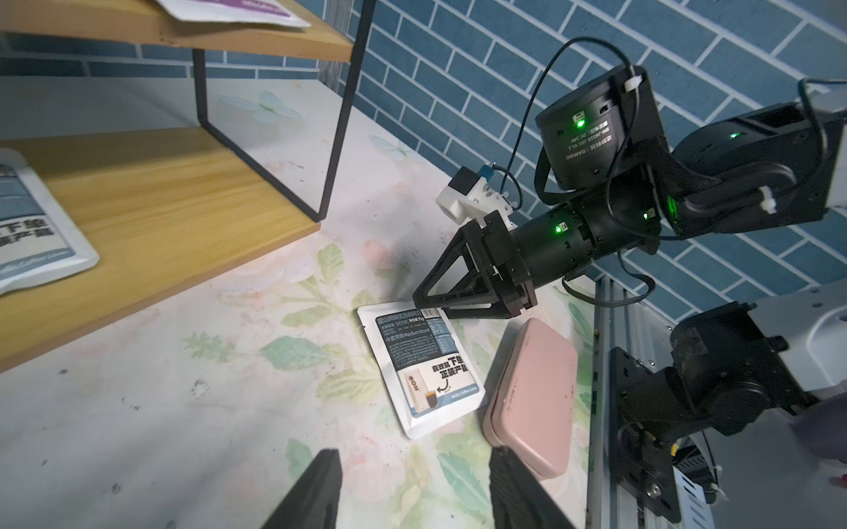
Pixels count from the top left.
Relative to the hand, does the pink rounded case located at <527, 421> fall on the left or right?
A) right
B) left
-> A
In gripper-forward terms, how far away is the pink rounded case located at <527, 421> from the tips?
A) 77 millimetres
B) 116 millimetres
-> B
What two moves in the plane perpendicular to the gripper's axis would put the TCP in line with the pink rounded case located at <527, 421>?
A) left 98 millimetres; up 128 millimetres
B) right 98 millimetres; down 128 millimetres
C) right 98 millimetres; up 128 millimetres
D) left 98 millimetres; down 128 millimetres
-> B
